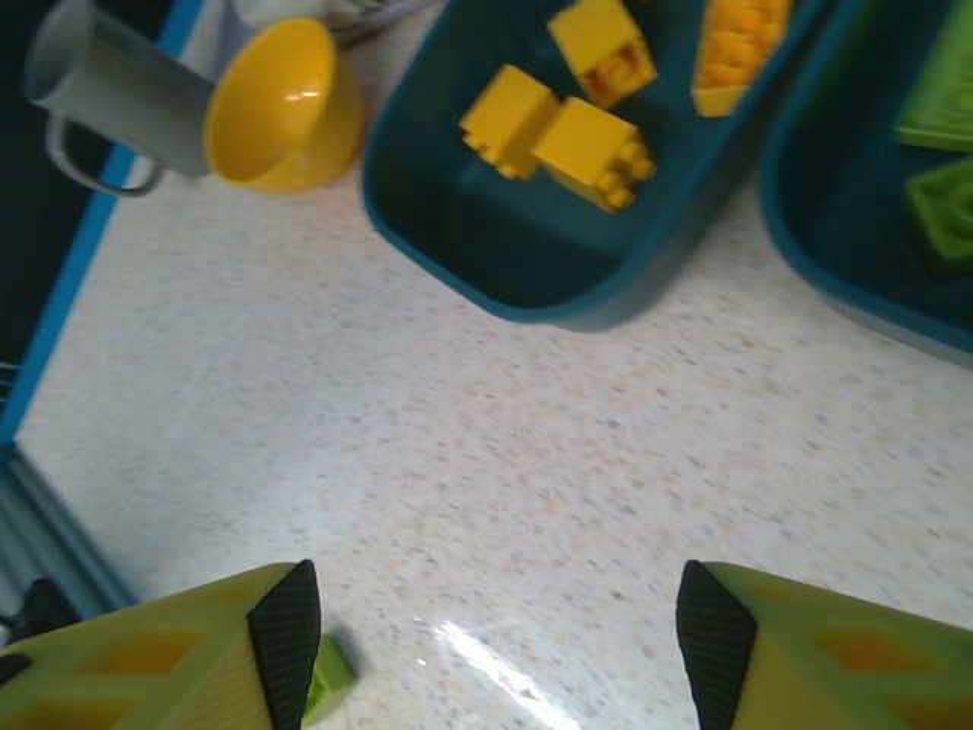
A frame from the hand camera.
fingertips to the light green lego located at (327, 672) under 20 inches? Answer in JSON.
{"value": true}
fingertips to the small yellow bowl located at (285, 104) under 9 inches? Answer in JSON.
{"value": false}
